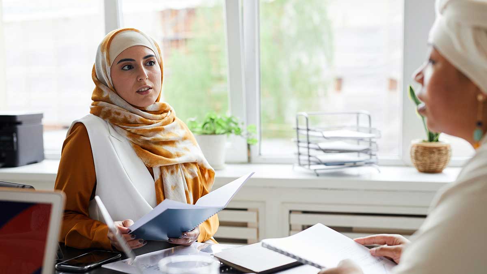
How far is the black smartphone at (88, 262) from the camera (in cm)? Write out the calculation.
Edges: (55, 267), (121, 254)
Actual size across the line of sight ≈ 18.4 cm
Size in pixels = √((121 − 55)² + (267 − 254)²) = 67 px
Focal length ≈ 460 px
Distance = focal length × actual size / size in pixels = 460 × 18.4 / 67 = 126.3 cm
